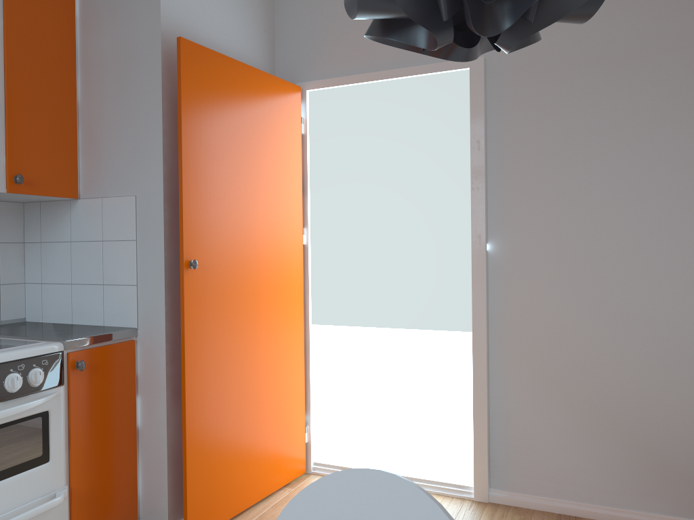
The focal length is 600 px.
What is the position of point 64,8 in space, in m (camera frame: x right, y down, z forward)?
(-1.12, -1.04, 2.55)

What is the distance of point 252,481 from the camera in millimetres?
2744

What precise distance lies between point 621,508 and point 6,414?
2.43m

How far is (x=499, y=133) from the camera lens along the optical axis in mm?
2755

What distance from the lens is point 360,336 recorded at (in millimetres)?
15331

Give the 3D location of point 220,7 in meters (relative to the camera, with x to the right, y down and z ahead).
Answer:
(-0.51, -1.14, 2.80)

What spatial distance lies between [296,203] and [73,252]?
1082mm

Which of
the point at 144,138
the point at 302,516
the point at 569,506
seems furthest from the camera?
the point at 569,506

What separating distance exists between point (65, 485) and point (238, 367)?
0.81 m

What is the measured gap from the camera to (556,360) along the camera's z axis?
267 cm

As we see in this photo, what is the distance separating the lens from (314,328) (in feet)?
55.8

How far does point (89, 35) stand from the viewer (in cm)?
259

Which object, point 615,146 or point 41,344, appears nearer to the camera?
point 41,344

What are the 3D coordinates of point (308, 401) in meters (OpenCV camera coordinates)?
(-0.11, 0.78, 3.16)

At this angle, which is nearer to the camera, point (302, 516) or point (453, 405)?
point (302, 516)

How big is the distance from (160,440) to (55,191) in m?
1.12

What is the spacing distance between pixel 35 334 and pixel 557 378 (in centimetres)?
219

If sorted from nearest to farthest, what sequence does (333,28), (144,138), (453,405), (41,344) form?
(41,344) < (144,138) < (333,28) < (453,405)

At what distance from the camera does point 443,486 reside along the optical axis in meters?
2.88

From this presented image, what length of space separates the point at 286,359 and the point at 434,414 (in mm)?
5676

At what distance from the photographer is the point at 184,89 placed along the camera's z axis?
7.81ft

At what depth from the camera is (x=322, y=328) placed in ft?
56.2
